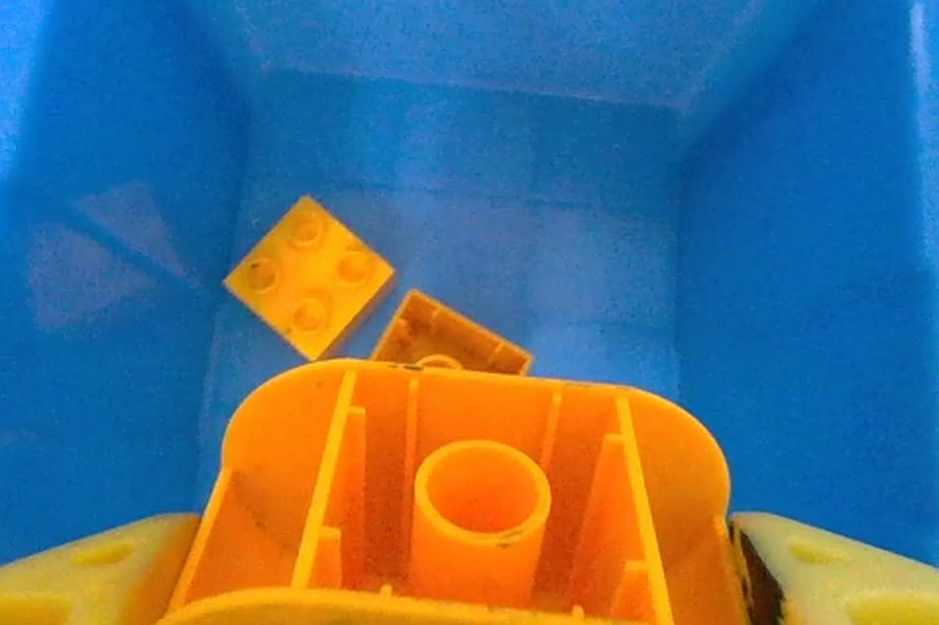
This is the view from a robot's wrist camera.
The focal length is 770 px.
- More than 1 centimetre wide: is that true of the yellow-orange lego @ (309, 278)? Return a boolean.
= True
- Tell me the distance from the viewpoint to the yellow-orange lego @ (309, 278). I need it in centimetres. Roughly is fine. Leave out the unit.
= 20
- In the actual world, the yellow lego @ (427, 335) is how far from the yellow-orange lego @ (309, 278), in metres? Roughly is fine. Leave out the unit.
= 0.04
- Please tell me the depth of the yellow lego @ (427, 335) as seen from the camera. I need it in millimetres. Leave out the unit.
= 179
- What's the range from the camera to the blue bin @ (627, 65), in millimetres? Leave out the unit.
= 204
